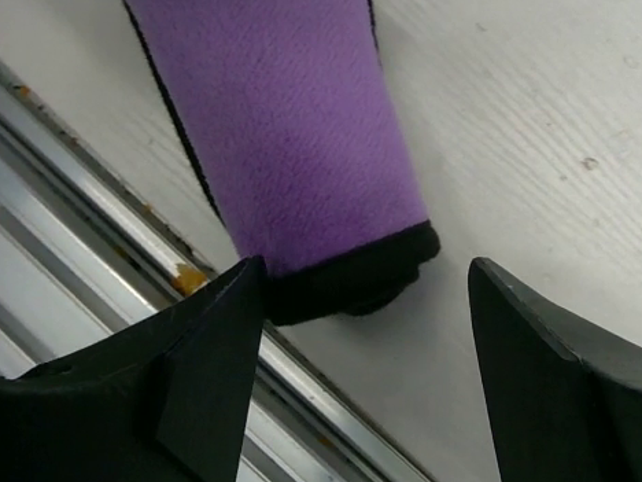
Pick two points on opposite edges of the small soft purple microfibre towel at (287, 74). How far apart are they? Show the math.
Physical span ≈ 6.4 cm
Edges: (180, 123), (374, 35)
Span in pixels = √((374 − 180)² + (123 − 35)²) = 213 px
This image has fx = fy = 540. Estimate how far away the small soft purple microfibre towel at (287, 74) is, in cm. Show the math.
Depth = focal length × physical span / span in pixels = 540 × 6.4 / 213 = 16.2 cm
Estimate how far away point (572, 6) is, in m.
0.177
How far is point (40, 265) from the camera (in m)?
0.197
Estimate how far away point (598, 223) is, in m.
0.178
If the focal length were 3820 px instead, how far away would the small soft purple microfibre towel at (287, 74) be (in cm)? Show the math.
Depth = focal length × physical span / span in pixels = 3820 × 6.4 / 213 = 114.8 cm
